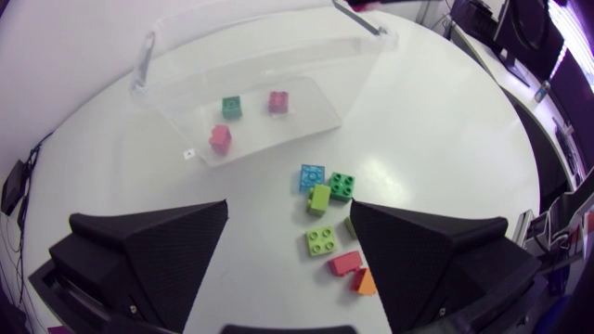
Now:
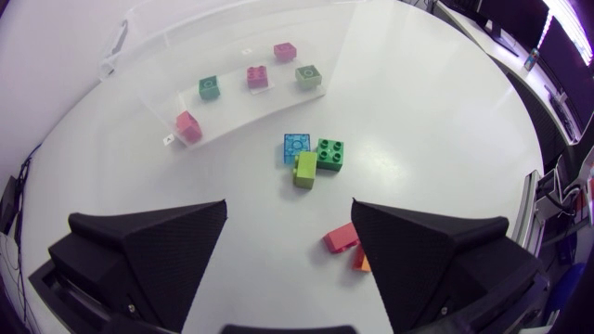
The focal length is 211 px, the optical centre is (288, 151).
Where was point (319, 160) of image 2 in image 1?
[332, 192]
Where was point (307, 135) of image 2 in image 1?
[322, 168]
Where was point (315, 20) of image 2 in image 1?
[343, 63]
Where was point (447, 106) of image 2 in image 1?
[455, 141]
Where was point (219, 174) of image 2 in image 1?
[237, 195]
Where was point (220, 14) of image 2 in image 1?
[257, 56]
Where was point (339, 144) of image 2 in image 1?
[350, 179]
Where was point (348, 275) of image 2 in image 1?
[346, 295]
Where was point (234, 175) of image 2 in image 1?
[251, 197]
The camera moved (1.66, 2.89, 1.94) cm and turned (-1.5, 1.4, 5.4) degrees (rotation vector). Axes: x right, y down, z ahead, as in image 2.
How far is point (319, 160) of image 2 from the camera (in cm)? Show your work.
In image 1: (332, 192)
Lens distortion: small
Corrected for the turn = (332, 192) rotated by (1.5, -1.4, -5.4) degrees = (330, 182)
Shift in y = 182 - 160 = 22 px
Pixels from centre = 182 - 151 = 31 px
Depth = (focal length · move down - pixels from centre · move ahead) / shift = (211 · 2.89 - 31 · 1.94) / 22 = (609.79 - 60.14) / 22 = 549.65 / 22 = 25.0 cm
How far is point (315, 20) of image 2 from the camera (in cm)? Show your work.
In image 1: (343, 63)
Lens distortion: too large to triangulate
Depth ≈ 18.2 cm
